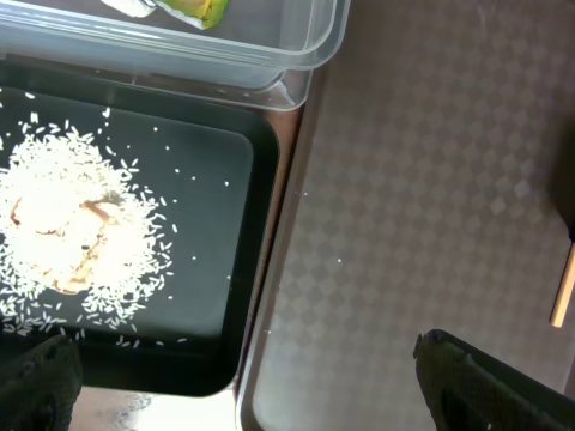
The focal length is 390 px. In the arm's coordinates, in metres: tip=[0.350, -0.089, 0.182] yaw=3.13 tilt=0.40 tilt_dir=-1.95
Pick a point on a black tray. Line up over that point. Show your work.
Black tray: pixel (219, 138)
Going straight down, the gripper lands at: (203, 241)
Offset right in the picture ≈ 0.011 m
Offset up in the picture ≈ 0.073 m
Picture right, in the arm's axes = (cos(yaw), sin(yaw)) = (cos(3.13), sin(3.13)) = (-1.000, 0.012)
Picture up, in the arm's axes = (-sin(yaw), cos(yaw)) = (-0.012, -1.000)
Move = offset right · picture right + offset up · picture up = 0.011 · (-1.000, 0.012) + 0.073 · (-0.012, -1.000) = (-0.012, -0.073) m
New position = tip + move = (0.350, -0.089) + (-0.012, -0.073) = (0.338, -0.162) m
Length of the move = √((-0.012)² + (-0.073)²) = 0.074 m
Lined up already (within 0.02 m)? 0.074 ≥ 0.02, so no
